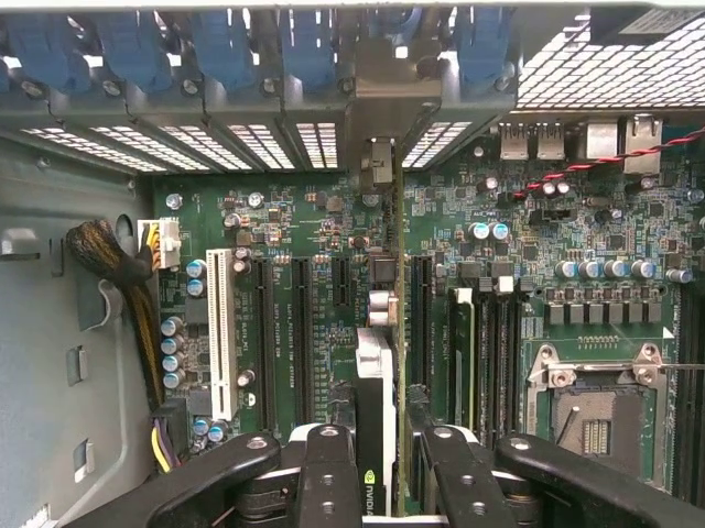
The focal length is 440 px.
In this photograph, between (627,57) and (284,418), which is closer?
(627,57)

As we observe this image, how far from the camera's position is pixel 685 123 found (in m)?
0.205

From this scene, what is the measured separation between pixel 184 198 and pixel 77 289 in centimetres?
7.2

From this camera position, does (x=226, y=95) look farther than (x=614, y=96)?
No

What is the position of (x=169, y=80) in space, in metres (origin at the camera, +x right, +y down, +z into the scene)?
(-0.046, -0.047, 0.108)

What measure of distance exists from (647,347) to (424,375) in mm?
121

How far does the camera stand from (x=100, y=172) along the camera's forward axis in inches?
7.27

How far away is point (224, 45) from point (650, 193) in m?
0.226

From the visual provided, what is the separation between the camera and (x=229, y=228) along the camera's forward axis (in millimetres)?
222

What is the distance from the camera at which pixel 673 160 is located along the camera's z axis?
8.83 inches

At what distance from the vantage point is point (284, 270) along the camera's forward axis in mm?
225

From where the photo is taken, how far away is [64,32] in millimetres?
99

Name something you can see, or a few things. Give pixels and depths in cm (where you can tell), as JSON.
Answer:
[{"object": "motherboard", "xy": [320, 232], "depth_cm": 22.4}, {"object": "gpu", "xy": [378, 363]}, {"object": "processor socket", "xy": [590, 414], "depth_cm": 23.0}]

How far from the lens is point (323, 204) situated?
22.2 cm

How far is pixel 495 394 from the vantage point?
229mm

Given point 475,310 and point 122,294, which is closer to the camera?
point 122,294

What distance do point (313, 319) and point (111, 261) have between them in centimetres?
10.1

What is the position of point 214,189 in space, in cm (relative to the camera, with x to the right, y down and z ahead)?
(-7.0, -4.1, 22.1)
